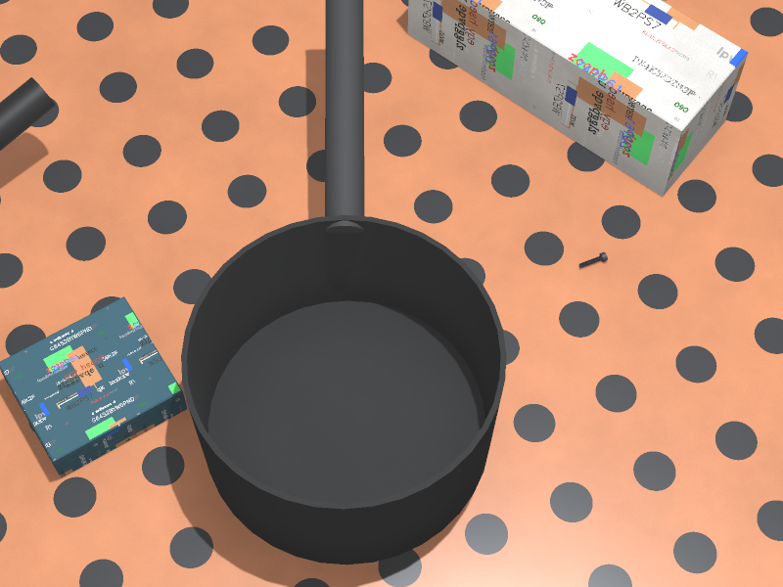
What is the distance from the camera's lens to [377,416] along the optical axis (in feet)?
3.056

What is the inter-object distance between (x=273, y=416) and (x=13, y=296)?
0.177 metres

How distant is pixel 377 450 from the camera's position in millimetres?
922

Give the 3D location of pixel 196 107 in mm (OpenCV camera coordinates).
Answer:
(-124, -119, 1035)

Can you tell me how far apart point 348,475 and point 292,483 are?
0.106ft

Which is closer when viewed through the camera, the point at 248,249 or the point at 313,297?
the point at 248,249

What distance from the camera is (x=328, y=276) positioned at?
0.939 meters

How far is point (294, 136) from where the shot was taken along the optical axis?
102.5cm

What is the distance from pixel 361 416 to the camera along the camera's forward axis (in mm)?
931

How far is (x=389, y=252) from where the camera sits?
2.987 feet

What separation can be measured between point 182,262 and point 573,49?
0.876 ft

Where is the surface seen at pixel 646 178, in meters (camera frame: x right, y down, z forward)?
(0.157, -0.071, 1.002)

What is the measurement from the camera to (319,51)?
1.056m

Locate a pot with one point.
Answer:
(345, 362)

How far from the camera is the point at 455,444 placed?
3.030 ft

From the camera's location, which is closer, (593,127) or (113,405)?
(113,405)

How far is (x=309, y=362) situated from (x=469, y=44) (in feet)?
0.761

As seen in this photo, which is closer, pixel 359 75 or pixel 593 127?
pixel 359 75
